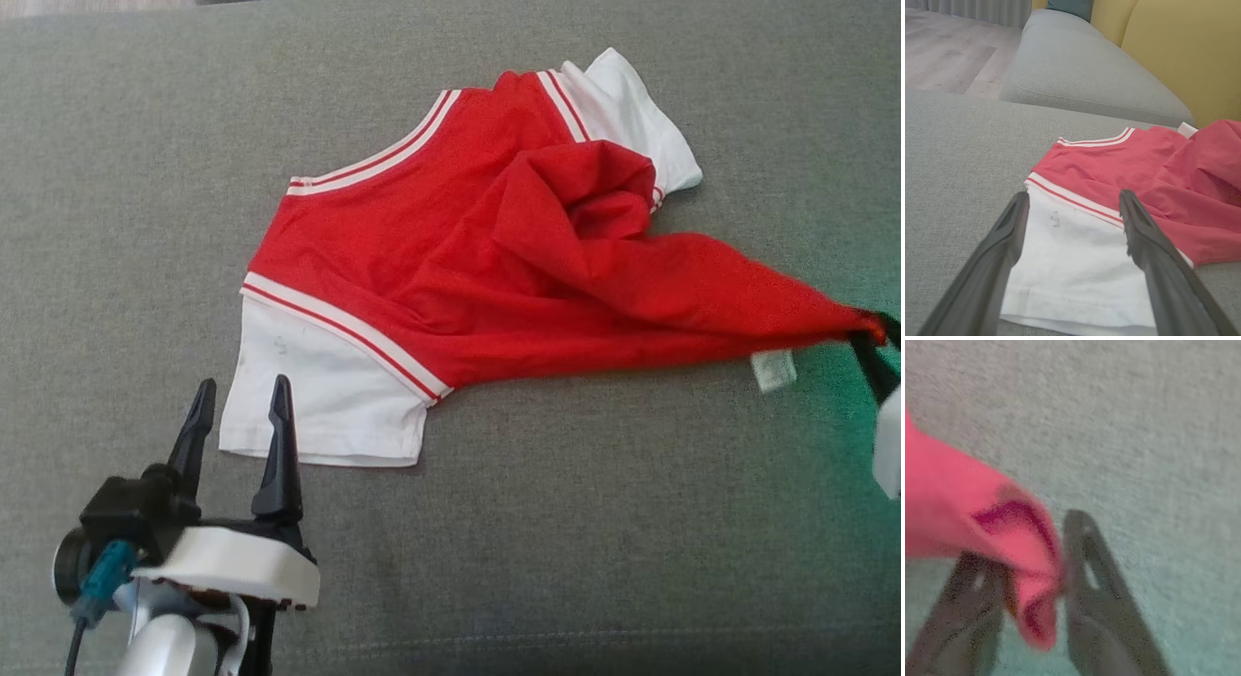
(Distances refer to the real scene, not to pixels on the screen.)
The vector from the point at <1012, 374> to the point at <1081, 479> has a length of 3.9 cm.
The range from the camera to the point at <1129, 421> is 15.5 cm.
The distance from the camera to the point at <1081, 479> is 14.5 cm.
Of the point at <1193, 660> and the point at <1204, 441>, the camera is farther from the point at <1204, 441>.
The distance between the lens and the point at <1012, 374> is 15.3 cm.
The camera's distance to the point at <1106, 434> comes out to 15.2 cm.
